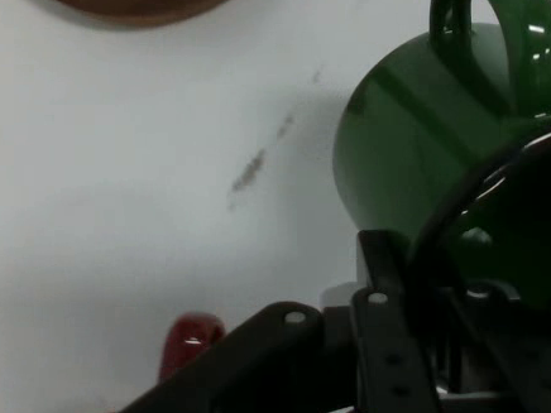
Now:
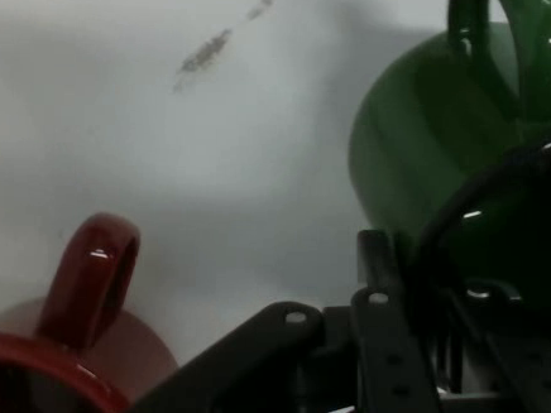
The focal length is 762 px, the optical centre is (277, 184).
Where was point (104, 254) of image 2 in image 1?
[196, 341]
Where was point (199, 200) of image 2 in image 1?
[270, 296]
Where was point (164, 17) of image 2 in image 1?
[209, 152]
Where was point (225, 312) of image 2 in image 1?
hidden
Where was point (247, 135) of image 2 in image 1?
[298, 231]
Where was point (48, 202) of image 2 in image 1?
[146, 327]
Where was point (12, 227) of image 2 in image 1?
[120, 356]
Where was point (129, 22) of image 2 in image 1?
[182, 163]
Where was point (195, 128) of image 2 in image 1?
[253, 235]
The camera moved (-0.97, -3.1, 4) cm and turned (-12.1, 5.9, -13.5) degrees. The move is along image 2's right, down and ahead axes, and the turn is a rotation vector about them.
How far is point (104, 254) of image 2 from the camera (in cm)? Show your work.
In image 1: (196, 341)
Lens distortion: small
Without the rotation = (196, 341) rotated by (12.1, -5.9, 13.5) degrees = (102, 148)
Shift in y = 148 − 254 = -106 px
Pixels from centre = 148 − 184 = -36 px
Depth = (focal length × move down − pixels from centre × move ahead) / shift = (762 × (-3.1) − (-36) × 4) / (-106) = (-2362.2 − (-144)) / (-106) = -2218.2 / (-106) = 20.9 cm
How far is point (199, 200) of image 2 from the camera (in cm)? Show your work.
In image 1: (270, 296)
Lens distortion: small
Without the rotation = (270, 296) rotated by (12.1, -5.9, 13.5) degrees = (185, 122)
Shift in y = 122 − 200 = -78 px
Pixels from centre = 122 − 184 = -62 px
Depth = (focal length × move down − pixels from centre × move ahead) / shift = (762 × (-3.1) − (-62) × 4) / (-78) = (-2362.2 − (-248)) / (-78) = -2114.2 / (-78) = 27.1 cm
